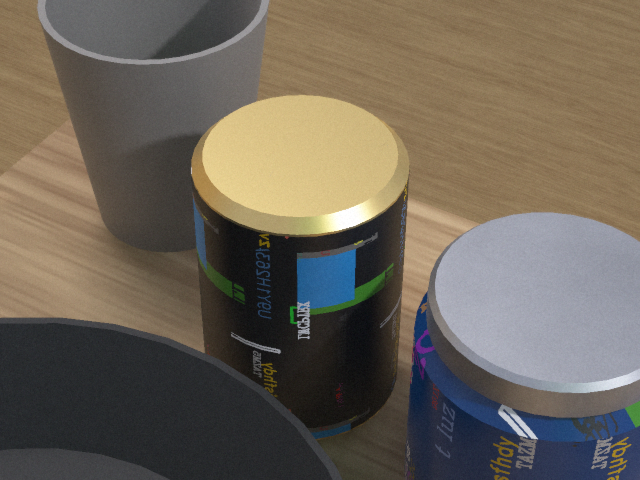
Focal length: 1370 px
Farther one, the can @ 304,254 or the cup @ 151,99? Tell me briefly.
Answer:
The cup is deeper.
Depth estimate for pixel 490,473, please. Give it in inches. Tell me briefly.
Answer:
Around 16.8 in.
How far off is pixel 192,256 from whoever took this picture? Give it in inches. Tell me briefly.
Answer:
23.0 in.
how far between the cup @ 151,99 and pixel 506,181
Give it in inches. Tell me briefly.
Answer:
It's about 44.9 in.
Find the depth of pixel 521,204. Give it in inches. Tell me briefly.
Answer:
62.6 in or so.
